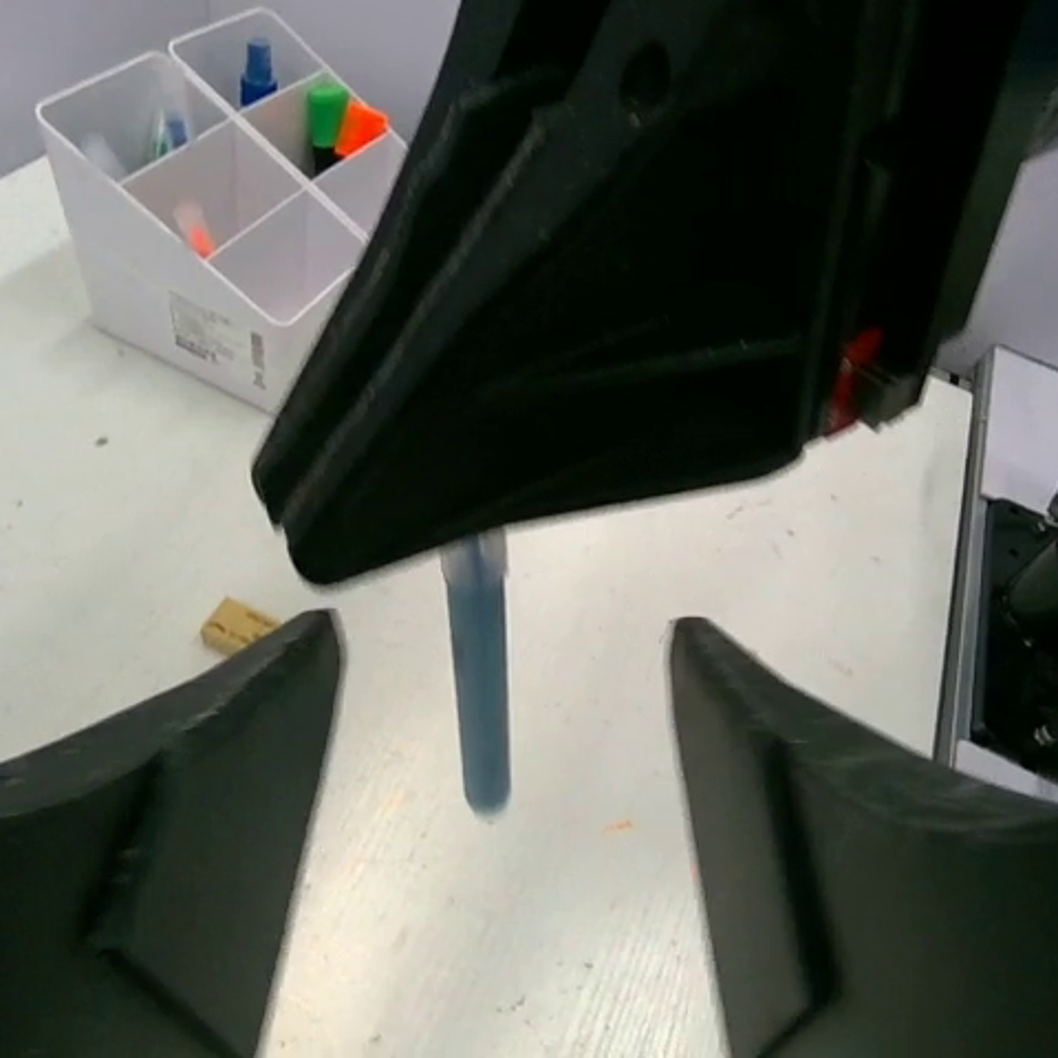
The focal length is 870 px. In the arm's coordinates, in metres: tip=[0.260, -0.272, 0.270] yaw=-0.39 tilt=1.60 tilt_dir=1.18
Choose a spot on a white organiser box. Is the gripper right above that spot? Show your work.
White organiser box: pixel (236, 318)
Where the gripper would land: (474, 722)
Gap right in the image ≈ -0.123 m
Gap up in the image ≈ 0.306 m
Image right, in the arm's axes = (cos(yaw), sin(yaw)) = (cos(-0.39), sin(-0.39)) = (0.925, -0.380)
Image up, in the arm's axes = (-sin(yaw), cos(yaw)) = (0.380, 0.925)
Move = gap right × image right + gap up × image up = -0.123 × (0.925, -0.380) + 0.306 × (0.380, 0.925) = (0.003, 0.330) m
New position = tip + move = (0.260, -0.272) + (0.003, 0.330) = (0.263, 0.058) m
Length of the move = √(0.003² + 0.330²) = 0.330 m
Lined up (within 0.02 m)? 0.330 ≥ 0.02, so no
